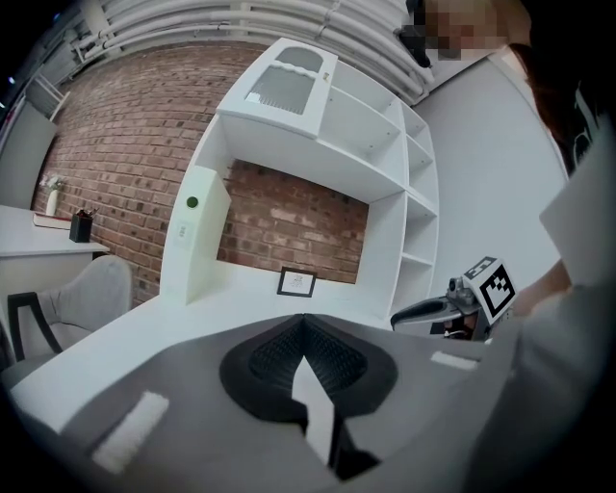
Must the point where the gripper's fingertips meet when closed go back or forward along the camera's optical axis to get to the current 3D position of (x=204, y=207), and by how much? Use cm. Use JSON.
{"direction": "forward", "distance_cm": 17.3}

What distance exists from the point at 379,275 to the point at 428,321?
0.42m

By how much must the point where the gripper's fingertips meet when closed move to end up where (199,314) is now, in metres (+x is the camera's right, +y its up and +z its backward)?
(-0.239, -0.103, -0.153)

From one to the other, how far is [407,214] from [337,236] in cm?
39.6

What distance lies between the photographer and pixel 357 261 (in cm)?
79.1

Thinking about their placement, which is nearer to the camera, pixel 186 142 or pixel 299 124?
pixel 299 124

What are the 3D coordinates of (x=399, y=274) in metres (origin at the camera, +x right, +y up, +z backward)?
(0.539, -0.175, -0.720)

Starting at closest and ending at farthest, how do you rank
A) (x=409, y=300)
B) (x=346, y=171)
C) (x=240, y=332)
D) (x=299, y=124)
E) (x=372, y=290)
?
(x=240, y=332)
(x=299, y=124)
(x=346, y=171)
(x=372, y=290)
(x=409, y=300)

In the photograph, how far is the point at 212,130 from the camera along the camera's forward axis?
0.29 metres

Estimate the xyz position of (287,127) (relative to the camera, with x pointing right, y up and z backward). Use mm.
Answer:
(-47, 325, -340)

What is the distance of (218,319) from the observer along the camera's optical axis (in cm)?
27.2

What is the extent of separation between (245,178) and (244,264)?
1.284 ft

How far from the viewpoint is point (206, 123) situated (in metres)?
0.54

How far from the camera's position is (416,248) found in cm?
65.6

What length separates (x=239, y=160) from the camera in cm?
59.5

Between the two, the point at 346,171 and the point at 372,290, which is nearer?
the point at 346,171

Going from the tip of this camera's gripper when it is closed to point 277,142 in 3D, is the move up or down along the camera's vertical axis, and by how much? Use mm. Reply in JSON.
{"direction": "up", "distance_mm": 380}

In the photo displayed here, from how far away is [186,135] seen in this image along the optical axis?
509mm

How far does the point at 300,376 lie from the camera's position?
0.18 meters

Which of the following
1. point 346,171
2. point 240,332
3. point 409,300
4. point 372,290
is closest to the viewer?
point 240,332

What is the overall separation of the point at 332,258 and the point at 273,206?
391mm

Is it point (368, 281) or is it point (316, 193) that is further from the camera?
point (316, 193)

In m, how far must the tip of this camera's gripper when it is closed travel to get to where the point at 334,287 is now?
0.58

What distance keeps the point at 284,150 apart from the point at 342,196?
0.42m

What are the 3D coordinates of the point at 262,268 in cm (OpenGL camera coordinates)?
(-18.9, -11.0, -63.6)

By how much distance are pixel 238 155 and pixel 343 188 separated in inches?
18.73

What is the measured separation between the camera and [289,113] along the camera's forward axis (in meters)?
0.33
